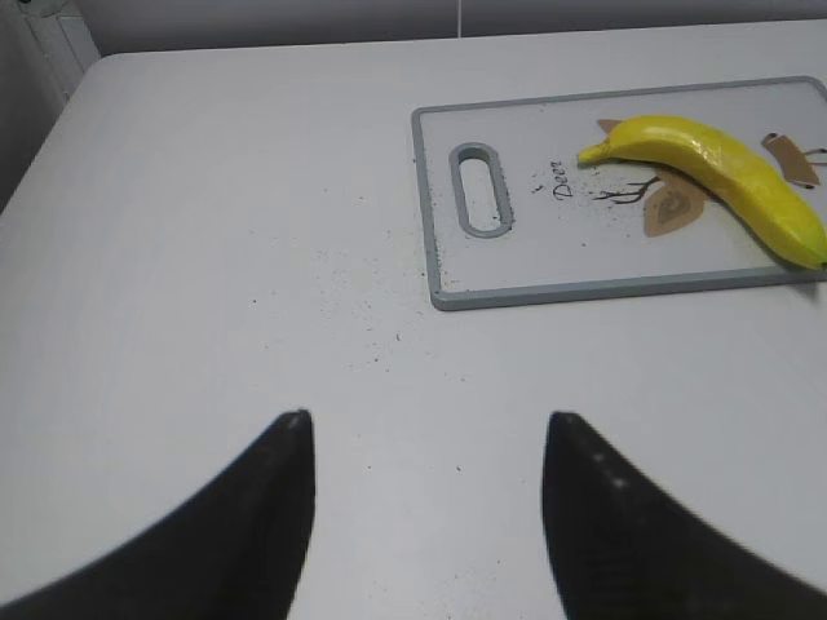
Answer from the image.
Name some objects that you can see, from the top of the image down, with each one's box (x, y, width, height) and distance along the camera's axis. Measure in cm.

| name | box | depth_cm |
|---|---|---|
| gray cutting board | [412, 78, 415, 232] | 46.0 |
| yellow banana | [578, 115, 249, 154] | 45.0 |

